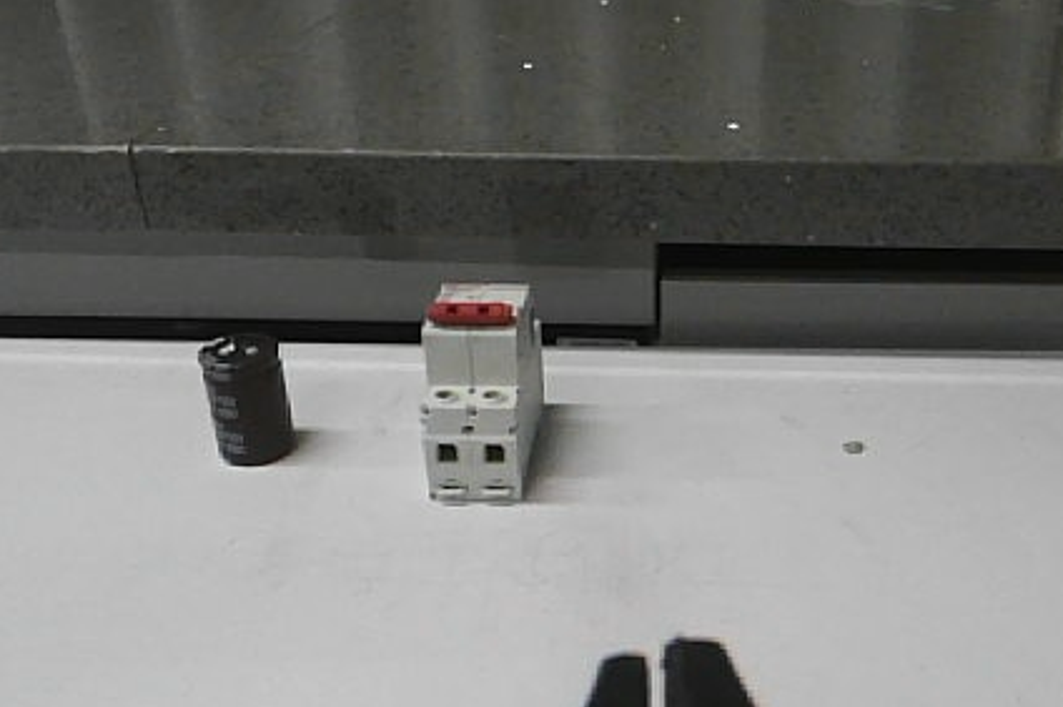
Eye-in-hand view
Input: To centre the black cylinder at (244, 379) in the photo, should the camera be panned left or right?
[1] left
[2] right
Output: [1]
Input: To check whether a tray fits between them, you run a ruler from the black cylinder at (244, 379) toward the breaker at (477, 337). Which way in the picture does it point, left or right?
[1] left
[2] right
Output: [2]
